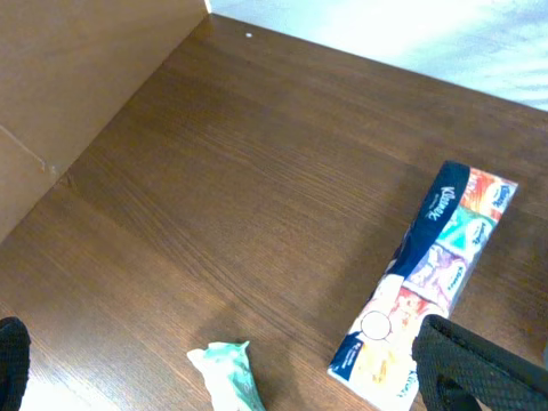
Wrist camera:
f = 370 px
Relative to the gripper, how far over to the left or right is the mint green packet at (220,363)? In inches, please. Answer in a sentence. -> My estimate is 0.6 inches to the left.
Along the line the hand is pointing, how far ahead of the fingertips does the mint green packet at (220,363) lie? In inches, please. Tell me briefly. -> Approximately 7.8 inches.
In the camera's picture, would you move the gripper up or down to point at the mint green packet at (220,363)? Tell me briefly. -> Down.
